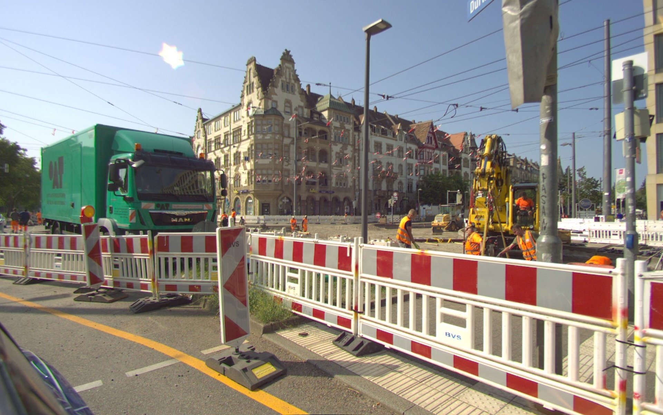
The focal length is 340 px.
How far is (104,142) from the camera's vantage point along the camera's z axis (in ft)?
28.6

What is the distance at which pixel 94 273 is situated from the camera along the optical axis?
8636mm

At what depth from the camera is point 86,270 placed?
900cm

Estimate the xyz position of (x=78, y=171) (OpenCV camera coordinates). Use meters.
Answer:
(-6.77, -0.93, 9.43)

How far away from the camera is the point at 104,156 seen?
8705mm

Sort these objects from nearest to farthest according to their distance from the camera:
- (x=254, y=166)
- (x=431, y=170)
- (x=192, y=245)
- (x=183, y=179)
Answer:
(x=192, y=245), (x=183, y=179), (x=254, y=166), (x=431, y=170)

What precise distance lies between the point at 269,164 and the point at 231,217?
47.3m

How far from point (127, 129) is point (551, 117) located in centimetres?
947

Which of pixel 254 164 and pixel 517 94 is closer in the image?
pixel 517 94

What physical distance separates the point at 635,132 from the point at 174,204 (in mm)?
8654

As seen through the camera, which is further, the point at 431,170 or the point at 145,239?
the point at 431,170

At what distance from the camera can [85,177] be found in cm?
912

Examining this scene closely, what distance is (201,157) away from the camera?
9197mm

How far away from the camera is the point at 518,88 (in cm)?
226

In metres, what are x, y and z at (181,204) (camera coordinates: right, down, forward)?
(-3.54, -0.04, 8.43)

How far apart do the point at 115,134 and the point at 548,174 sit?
9.73m

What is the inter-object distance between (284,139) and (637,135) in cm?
4930

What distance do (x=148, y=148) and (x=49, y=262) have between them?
19.5 feet

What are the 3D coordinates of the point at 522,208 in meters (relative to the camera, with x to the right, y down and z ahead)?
(7.38, 0.06, 12.93)

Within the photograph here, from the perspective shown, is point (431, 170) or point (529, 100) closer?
point (529, 100)

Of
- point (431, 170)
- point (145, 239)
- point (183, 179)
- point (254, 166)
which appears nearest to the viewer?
point (145, 239)

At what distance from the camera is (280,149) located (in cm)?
5121

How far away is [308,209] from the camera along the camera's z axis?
5477cm
